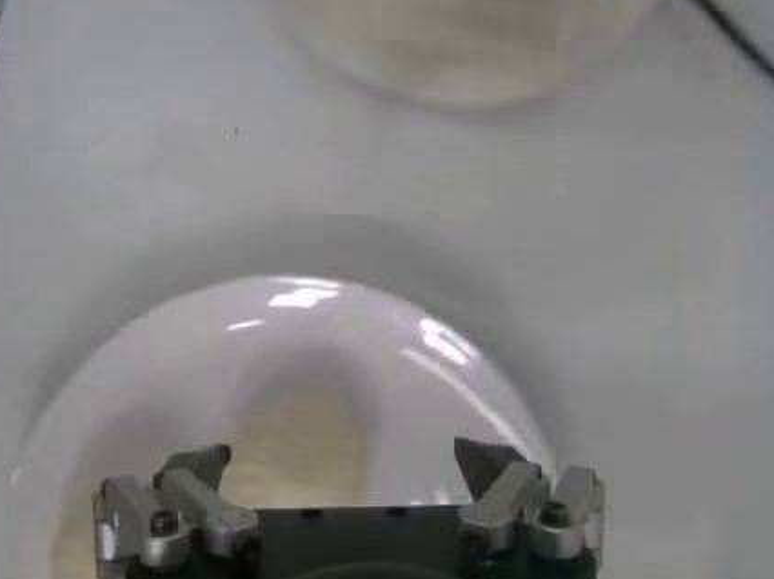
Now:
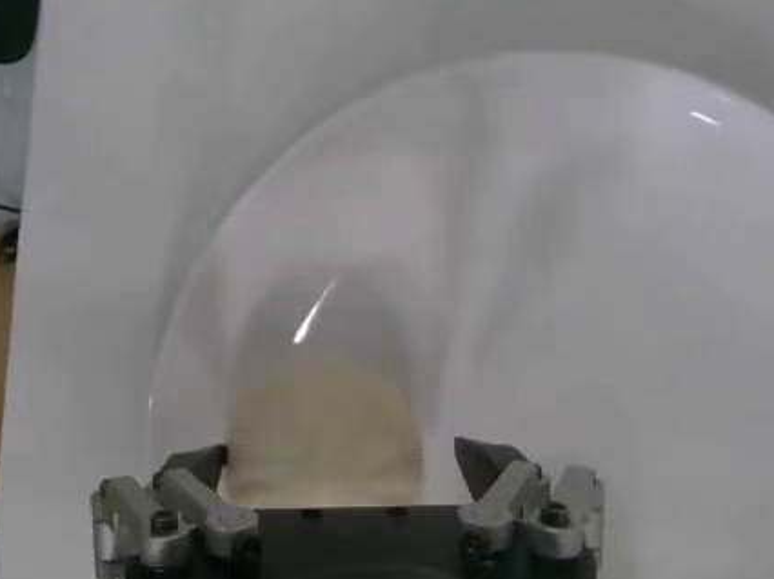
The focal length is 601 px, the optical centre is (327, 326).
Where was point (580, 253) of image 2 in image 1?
[330, 408]
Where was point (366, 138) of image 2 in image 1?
[175, 326]
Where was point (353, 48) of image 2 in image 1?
[179, 255]
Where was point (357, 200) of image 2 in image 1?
[169, 367]
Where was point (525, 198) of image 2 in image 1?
[292, 369]
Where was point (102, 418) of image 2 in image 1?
out of view
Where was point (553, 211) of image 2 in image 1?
[311, 378]
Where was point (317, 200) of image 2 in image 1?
[139, 366]
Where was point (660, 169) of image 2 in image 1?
[383, 353]
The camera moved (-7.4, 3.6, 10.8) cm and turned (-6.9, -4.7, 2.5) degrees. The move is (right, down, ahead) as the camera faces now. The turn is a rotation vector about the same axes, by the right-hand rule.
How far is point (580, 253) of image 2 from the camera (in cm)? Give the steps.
In image 1: (330, 408)
Lens distortion: small
With the camera's turn undone = (330, 408) rotated by (6.9, 4.7, -2.5) degrees = (381, 334)
Disparity in x = 381 - 580 = -199 px
Pixels from centre = 381 - 327 = 54 px
Depth = (focal length * move right - pixels from centre * move ahead) / disparity = (601 * (-7.4) - 54 * 10.8) / (-199) = (-4447.4 - 583.2) / (-199) = -5030.6 / (-199) = 25.3 cm
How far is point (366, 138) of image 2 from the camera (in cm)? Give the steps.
In image 1: (175, 326)
Lens distortion: small
With the camera's turn undone = (175, 326) rotated by (6.9, 4.7, -2.5) degrees = (224, 259)
Disparity in x = 224 - 366 = -142 px
Pixels from centre = 224 - 327 = -103 px
Depth = (focal length * move right - pixels from centre * move ahead) / disparity = (601 * (-7.4) - (-103) * 10.8) / (-142) = (-4447.4 - (-1112.4)) / (-142) = -3335 / (-142) = 23.5 cm
